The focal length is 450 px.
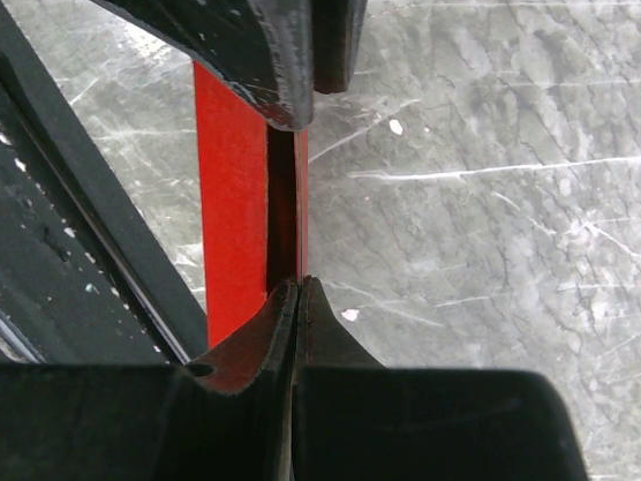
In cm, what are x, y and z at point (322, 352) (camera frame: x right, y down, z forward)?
(0.0, 2.1, 8.5)

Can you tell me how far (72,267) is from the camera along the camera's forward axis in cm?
23.4

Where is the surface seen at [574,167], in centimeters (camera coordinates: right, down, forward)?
(13.3, -3.8, 23.5)

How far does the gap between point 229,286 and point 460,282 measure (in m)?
0.154

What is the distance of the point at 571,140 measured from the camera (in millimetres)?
229

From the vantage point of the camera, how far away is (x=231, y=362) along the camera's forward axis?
7.9 centimetres

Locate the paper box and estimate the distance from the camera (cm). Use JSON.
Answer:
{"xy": [233, 188], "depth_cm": 13.6}

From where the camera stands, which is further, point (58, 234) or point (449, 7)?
point (58, 234)

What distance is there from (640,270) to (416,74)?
17.8cm

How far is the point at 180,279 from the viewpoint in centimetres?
24.4

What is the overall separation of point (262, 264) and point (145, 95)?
0.115 meters

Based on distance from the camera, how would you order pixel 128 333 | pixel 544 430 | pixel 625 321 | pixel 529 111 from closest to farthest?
pixel 544 430 < pixel 529 111 < pixel 128 333 < pixel 625 321

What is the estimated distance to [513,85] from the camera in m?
0.216

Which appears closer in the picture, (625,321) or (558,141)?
(558,141)

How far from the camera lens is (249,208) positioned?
137 millimetres

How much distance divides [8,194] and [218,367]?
0.653ft

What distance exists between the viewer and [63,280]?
0.776 ft

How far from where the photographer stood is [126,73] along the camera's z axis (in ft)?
0.659
